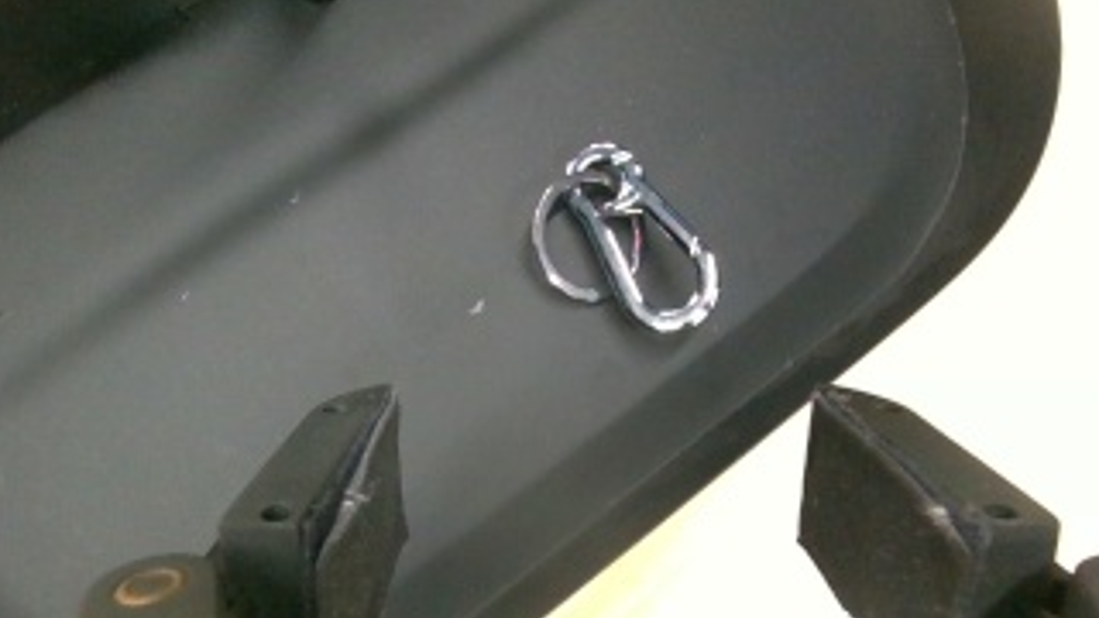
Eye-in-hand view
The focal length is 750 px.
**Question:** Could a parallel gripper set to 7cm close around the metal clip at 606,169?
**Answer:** Yep.

